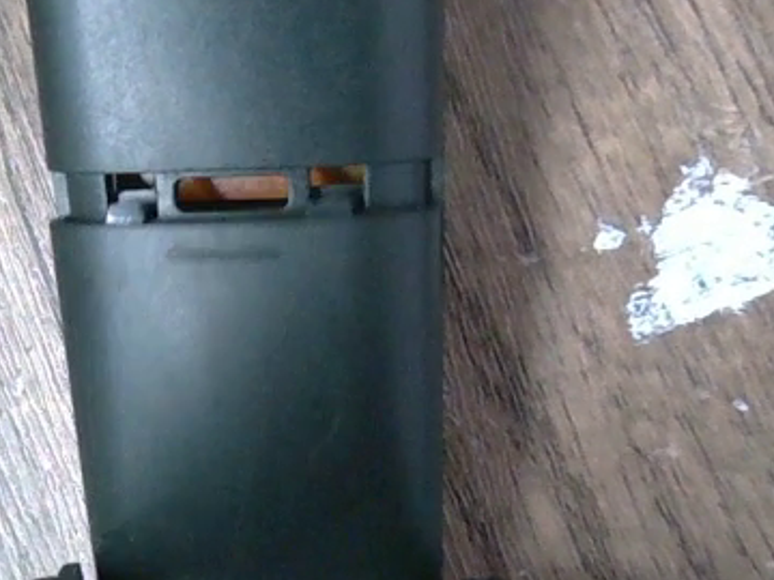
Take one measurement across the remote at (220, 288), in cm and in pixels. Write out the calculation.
Physical size ≈ 3.8 cm
Endpoints: (58, 289), (440, 288)
Size in pixels = √((440 − 58)² + (289 − 288)²) = 382 px
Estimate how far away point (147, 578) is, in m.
0.09
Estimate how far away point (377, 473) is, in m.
0.08
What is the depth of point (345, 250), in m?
0.08
